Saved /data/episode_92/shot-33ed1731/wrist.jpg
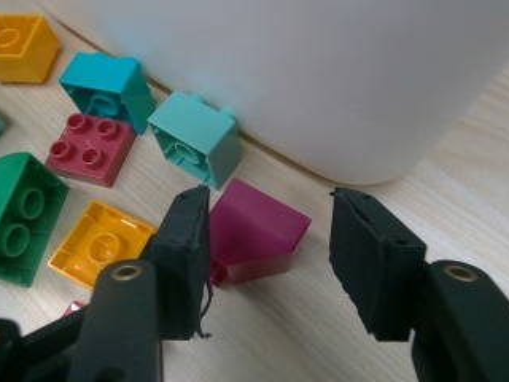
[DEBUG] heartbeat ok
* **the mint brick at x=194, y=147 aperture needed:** 4.1 centimeters
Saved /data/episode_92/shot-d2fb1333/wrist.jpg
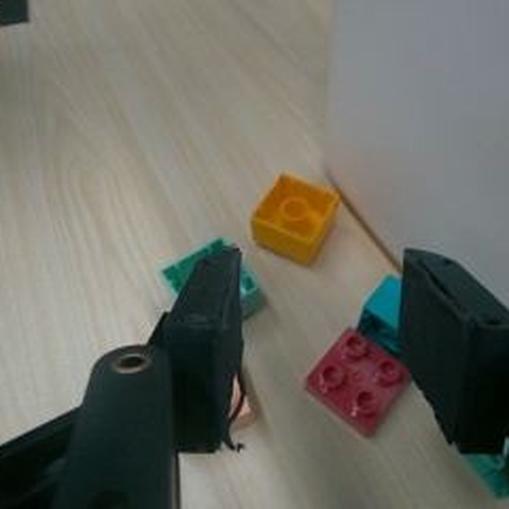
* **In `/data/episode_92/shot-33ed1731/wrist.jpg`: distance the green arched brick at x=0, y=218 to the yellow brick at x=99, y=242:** 3.5 centimeters
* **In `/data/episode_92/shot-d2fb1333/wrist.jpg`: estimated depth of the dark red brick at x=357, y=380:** 18.3 centimeters
